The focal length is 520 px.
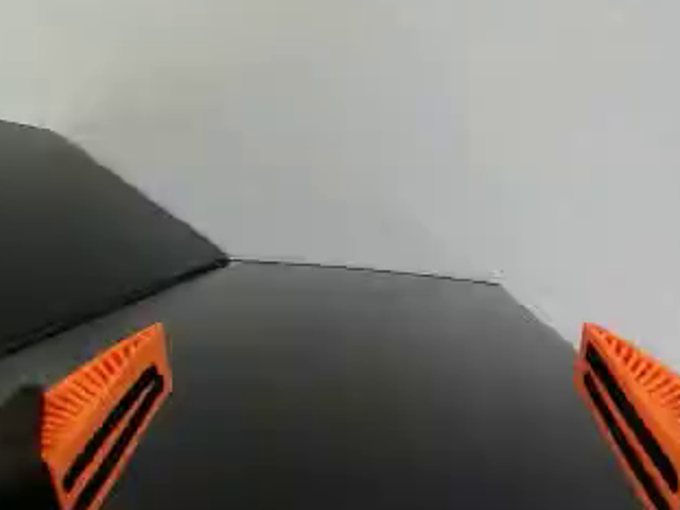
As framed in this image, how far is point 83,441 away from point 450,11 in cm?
88.1

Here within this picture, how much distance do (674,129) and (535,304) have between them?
0.374 metres

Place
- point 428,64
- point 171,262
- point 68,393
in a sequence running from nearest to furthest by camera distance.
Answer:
point 68,393
point 171,262
point 428,64

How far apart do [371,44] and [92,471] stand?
842 millimetres

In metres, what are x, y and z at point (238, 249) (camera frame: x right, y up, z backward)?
(-0.175, 0.010, -0.927)

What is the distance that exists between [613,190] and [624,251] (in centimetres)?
10.6

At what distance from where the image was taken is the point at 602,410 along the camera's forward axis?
160mm

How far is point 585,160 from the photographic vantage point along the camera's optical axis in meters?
0.853

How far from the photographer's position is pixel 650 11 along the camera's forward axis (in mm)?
815

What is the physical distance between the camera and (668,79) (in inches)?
32.44

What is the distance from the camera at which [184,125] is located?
91.5 centimetres

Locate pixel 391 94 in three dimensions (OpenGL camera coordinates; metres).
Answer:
(0.089, 0.273, -0.873)

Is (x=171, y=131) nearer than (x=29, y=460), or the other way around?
(x=29, y=460)

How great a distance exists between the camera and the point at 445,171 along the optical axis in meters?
0.878

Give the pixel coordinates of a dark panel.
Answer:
[367, 443]

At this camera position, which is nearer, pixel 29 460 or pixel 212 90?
pixel 29 460

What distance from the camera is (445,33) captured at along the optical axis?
0.853m

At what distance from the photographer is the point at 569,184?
2.821 ft
